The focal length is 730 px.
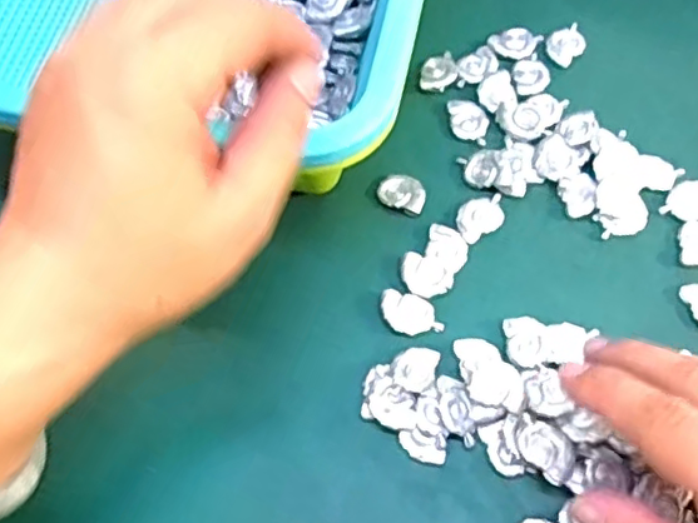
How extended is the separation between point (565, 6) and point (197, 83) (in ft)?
0.909

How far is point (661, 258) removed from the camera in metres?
0.326

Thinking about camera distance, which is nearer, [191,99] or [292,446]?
[191,99]

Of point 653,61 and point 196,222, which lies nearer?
point 196,222

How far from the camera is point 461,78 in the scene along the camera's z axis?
374mm

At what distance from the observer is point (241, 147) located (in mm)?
213

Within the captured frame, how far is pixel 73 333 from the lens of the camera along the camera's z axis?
0.196 m

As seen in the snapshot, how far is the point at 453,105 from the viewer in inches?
14.41

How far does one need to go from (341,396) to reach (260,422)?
1.38 inches

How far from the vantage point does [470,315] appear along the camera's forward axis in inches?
12.57

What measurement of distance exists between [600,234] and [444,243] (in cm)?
7.3

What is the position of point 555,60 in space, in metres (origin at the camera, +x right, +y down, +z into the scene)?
(0.108, -0.105, 0.377)

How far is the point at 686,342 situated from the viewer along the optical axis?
31.0 cm

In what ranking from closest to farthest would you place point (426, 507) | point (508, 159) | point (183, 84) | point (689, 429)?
point (183, 84)
point (689, 429)
point (426, 507)
point (508, 159)

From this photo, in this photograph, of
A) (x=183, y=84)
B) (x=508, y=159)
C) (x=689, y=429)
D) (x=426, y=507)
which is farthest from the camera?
(x=508, y=159)

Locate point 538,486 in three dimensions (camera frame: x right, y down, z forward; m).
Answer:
(0.074, 0.088, 0.285)

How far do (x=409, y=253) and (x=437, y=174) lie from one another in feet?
0.153

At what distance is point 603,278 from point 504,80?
115mm

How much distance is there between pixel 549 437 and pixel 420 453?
5.1 centimetres

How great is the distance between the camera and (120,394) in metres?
0.304

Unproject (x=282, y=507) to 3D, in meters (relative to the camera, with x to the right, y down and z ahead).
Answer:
(-0.026, 0.098, 0.294)

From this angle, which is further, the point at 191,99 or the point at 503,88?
the point at 503,88

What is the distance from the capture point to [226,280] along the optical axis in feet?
0.709
